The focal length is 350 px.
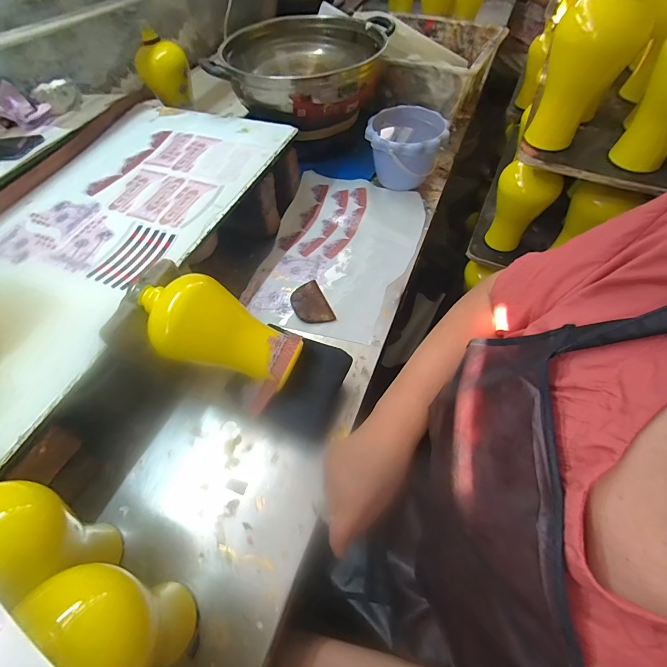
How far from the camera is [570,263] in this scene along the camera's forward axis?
0.260 m

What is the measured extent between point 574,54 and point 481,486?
54.6 centimetres

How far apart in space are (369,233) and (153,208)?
0.389 metres

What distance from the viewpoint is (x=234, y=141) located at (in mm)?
664

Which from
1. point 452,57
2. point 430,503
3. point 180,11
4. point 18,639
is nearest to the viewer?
point 18,639

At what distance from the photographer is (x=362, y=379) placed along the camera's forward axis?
20.10 inches

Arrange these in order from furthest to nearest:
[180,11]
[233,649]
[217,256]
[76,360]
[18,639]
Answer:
[180,11] → [217,256] → [76,360] → [233,649] → [18,639]

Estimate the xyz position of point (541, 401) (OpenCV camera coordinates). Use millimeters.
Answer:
(138, 45, 232)

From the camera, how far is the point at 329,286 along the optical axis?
2.026ft

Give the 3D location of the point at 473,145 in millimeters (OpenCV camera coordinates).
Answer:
(594, -796, 1476)

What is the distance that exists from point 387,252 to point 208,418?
43.1 centimetres

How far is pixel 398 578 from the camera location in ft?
1.251

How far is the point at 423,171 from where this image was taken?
0.714 meters

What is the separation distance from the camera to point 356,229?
708 millimetres

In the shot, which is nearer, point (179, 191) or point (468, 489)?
point (468, 489)

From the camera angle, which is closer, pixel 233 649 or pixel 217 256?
pixel 233 649

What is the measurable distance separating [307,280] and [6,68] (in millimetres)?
830

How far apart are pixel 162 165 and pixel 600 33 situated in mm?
669

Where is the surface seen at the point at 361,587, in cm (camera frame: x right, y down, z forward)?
(3.3, 30.1, 41.4)

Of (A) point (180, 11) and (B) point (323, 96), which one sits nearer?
(B) point (323, 96)

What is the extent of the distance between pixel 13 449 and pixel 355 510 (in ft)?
1.158

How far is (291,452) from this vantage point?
465mm

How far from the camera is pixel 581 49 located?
1.443 ft
